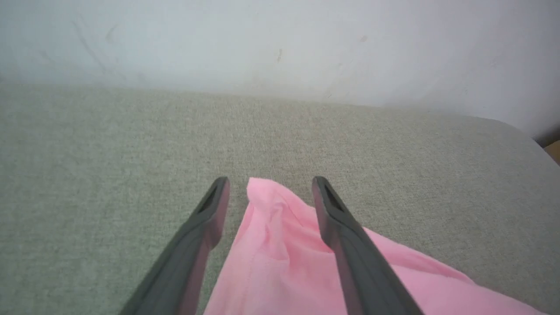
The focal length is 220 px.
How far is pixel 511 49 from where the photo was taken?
1.147 feet

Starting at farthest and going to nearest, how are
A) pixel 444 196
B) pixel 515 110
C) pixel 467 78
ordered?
pixel 515 110 → pixel 467 78 → pixel 444 196

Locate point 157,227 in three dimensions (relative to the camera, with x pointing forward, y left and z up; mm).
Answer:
(140, 79, -49)

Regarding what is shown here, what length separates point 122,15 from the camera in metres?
0.264

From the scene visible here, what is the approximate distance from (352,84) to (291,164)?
0.870 ft

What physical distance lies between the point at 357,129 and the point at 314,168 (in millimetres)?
100

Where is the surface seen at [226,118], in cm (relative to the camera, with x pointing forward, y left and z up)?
(22.4, 5.3, 3.6)

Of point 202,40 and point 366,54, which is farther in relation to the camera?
point 366,54

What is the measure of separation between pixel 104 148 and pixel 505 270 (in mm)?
378

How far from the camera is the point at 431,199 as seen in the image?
0.736 feet

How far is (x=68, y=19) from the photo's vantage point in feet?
0.849

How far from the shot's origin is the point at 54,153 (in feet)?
0.507

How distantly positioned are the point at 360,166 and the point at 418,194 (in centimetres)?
6.8

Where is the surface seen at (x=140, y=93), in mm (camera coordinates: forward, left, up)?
(218, 140, 61)

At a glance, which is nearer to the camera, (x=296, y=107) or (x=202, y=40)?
(x=296, y=107)

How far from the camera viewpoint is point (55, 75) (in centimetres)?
32.1

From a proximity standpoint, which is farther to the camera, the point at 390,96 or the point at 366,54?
the point at 390,96

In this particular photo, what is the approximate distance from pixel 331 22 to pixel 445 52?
0.215 m

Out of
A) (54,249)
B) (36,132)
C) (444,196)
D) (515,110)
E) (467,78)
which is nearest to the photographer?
(54,249)

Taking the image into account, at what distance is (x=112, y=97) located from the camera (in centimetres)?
20.6

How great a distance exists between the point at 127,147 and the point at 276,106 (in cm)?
15.8

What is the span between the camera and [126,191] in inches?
5.90

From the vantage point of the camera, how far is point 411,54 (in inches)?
13.75
